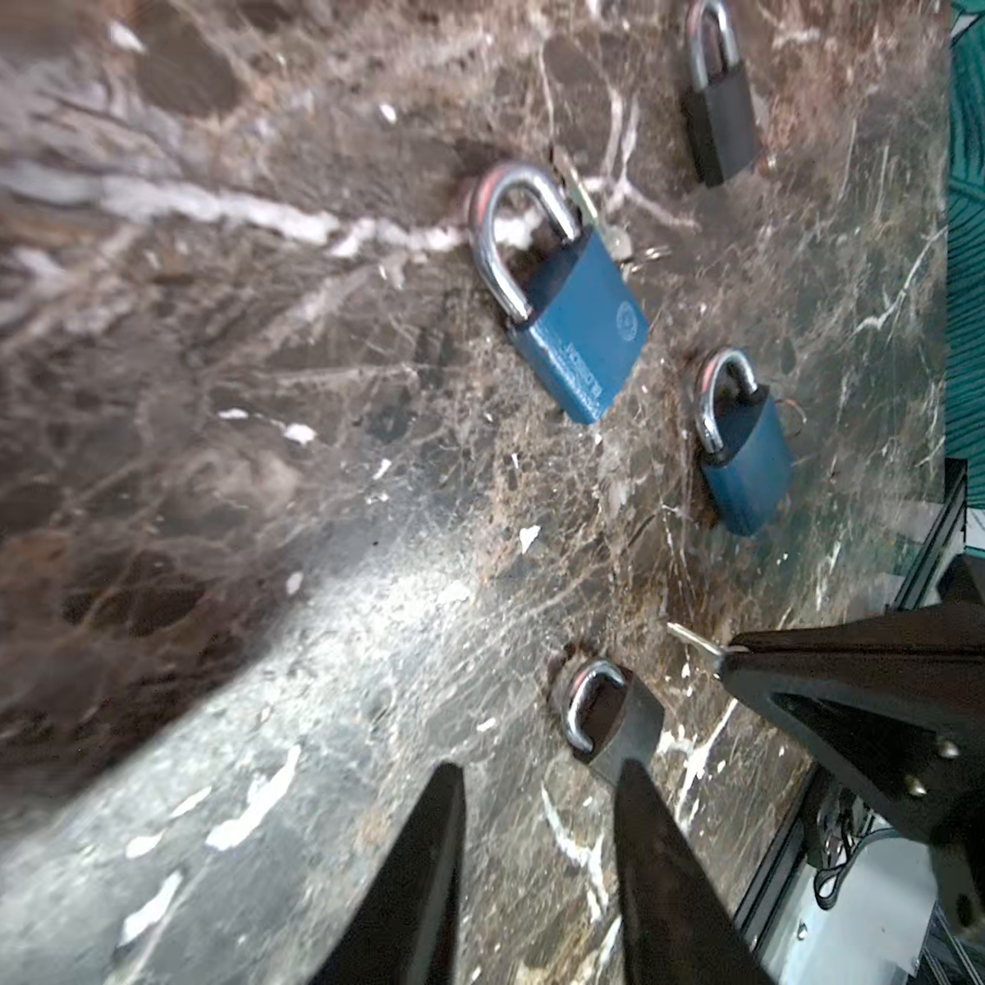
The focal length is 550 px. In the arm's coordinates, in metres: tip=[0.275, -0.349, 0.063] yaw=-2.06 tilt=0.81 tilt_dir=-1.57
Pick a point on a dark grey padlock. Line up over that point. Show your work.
Dark grey padlock: at (721, 117)
Where the gripper would land: (379, 685)
Error right in the image ~ 0.122 m
Error up in the image ~ 0.151 m
Image right, in the arm's axes = (cos(yaw), sin(yaw)) = (cos(-2.06), sin(-2.06)) = (-0.470, -0.883)
Image up, in the arm's axes = (-sin(yaw), cos(yaw)) = (0.883, -0.470)
Move = error right * image right + error up * image up = 0.122 * (-0.470, -0.883) + 0.151 * (0.883, -0.470) = (0.076, -0.179) m
Target = tip + move = (0.275, -0.349) + (0.076, -0.179) = (0.351, -0.528) m
Distance to move = sqrt(0.076**2 + (-0.179)**2) = 0.194 m
Lined up before moving (within 0.02 m)? 0.194 >= 0.02, so no
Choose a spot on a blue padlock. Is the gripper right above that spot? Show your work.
Blue padlock: at (578, 319)
Where the gripper would land: (379, 685)
Error right in the image ~ 0.050 m
Error up in the image ~ 0.082 m
Image right, in the arm's axes = (cos(yaw), sin(yaw)) = (cos(-2.06), sin(-2.06)) = (-0.470, -0.883)
Image up, in the arm's axes = (-sin(yaw), cos(yaw)) = (0.883, -0.470)
Move = error right * image right + error up * image up = 0.050 * (-0.470, -0.883) + 0.082 * (0.883, -0.470) = (0.049, -0.083) m
Target = tip + move = (0.275, -0.349) + (0.049, -0.083) = (0.324, -0.432) m
Distance to move = sqrt(0.049**2 + (-0.083)**2) = 0.096 m
Lined up (within 0.02 m)? 0.096 >= 0.02, so no
